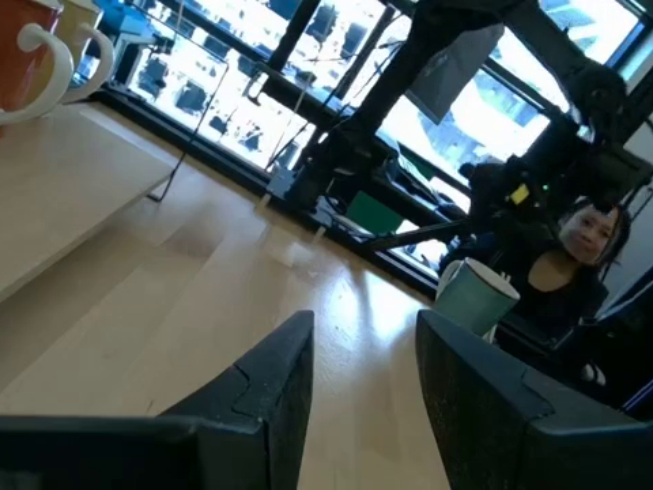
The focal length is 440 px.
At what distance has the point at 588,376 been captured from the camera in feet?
2.916

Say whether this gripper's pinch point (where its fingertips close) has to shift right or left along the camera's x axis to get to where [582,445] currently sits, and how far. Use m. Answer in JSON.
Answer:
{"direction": "right", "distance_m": 0.019}

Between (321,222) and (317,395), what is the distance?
41.2cm

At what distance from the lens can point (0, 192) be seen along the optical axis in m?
0.309

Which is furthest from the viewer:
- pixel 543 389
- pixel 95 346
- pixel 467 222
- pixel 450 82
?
pixel 450 82

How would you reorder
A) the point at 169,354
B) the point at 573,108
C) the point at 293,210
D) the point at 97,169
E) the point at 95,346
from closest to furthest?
the point at 95,346, the point at 169,354, the point at 97,169, the point at 573,108, the point at 293,210

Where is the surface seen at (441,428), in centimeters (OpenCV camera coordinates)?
(2.3, 3.7, 8.8)

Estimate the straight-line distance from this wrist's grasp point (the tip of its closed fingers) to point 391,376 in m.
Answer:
0.414

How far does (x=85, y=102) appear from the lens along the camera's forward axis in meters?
0.677

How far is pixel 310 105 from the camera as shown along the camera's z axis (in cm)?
119.5

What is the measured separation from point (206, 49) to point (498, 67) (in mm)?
2077

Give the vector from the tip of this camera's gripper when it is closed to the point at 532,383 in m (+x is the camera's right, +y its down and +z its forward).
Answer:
(0.023, 0.001, -0.041)

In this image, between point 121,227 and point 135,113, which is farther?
point 135,113

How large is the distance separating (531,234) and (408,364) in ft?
0.780

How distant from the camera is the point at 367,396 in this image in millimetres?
437

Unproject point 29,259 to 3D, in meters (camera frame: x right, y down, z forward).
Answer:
(-0.185, 0.009, 0.270)

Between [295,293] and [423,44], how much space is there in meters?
0.415

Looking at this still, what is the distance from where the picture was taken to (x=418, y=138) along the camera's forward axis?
3343 mm

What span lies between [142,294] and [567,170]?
52.6cm

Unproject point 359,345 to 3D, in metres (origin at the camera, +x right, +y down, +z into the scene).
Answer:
(0.039, 0.118, 0.518)

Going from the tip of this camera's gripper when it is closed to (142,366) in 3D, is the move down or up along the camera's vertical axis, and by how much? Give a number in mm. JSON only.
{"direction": "down", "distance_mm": 66}

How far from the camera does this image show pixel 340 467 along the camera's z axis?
33.6 cm

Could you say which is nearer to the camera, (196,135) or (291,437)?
(291,437)

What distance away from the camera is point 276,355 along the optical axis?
3.04 inches

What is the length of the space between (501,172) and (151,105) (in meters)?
0.607

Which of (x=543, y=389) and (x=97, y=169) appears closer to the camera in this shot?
(x=543, y=389)

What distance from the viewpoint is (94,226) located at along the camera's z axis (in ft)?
1.120
